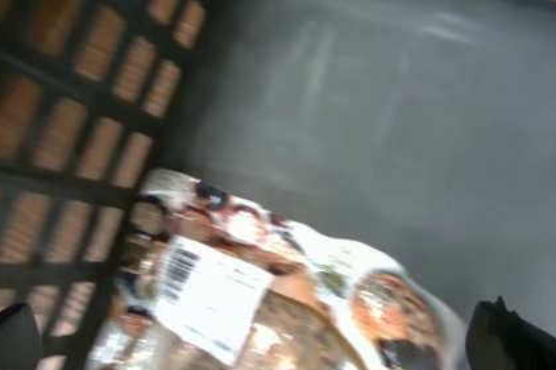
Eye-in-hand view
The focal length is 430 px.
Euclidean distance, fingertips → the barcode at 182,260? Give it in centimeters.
9.7
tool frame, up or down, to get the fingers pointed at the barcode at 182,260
down
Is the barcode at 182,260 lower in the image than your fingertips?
no
